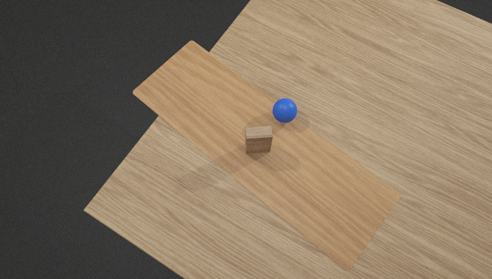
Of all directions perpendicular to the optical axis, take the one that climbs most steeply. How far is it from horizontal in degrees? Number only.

24

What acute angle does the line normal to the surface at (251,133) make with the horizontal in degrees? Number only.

90

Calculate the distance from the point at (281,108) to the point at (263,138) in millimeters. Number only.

100

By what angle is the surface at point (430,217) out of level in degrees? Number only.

0

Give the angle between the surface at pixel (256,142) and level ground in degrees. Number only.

90

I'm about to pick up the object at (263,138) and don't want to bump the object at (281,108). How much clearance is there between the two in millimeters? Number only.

47

